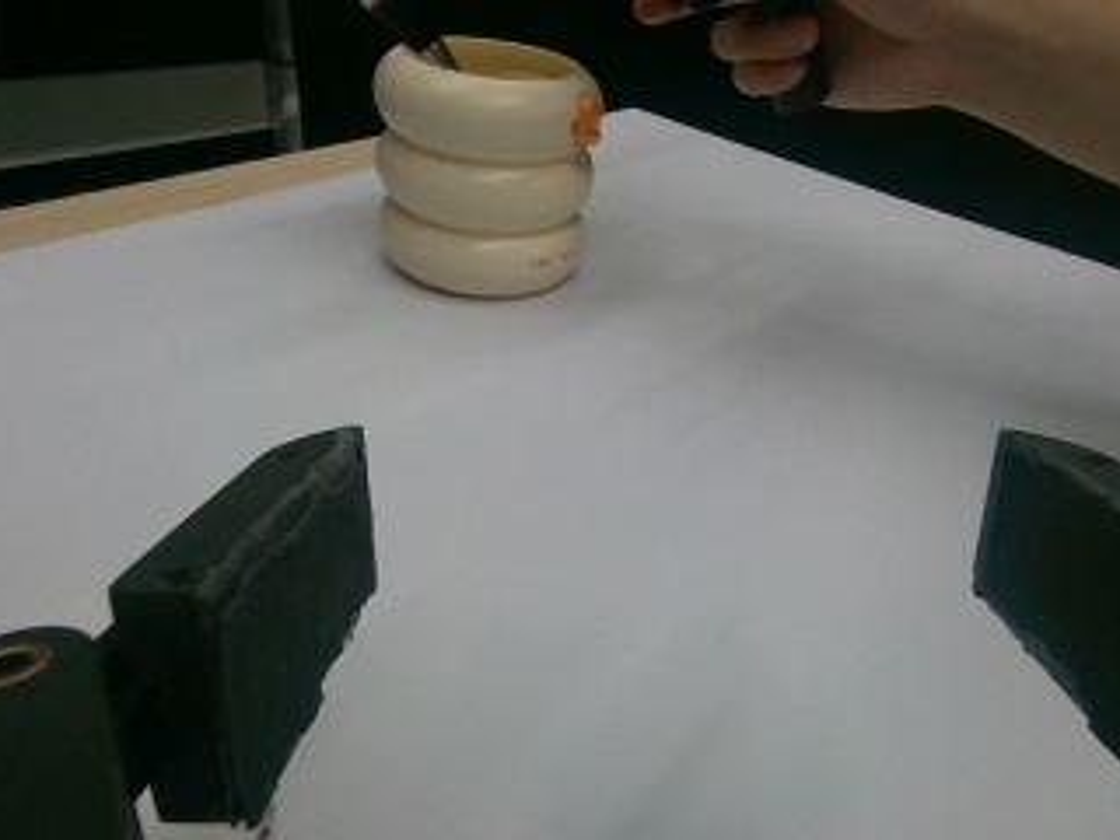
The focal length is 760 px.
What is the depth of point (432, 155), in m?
0.327
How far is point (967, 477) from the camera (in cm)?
31.1
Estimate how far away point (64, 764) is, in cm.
4.9
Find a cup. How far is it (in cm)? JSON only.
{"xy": [491, 120], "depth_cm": 31.1}
